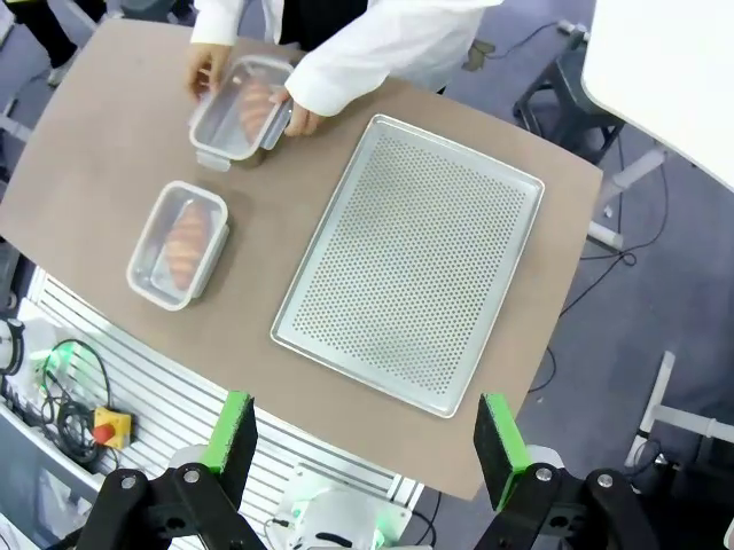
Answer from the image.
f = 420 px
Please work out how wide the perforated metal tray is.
About 31.0 cm.
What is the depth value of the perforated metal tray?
About 63.6 cm.
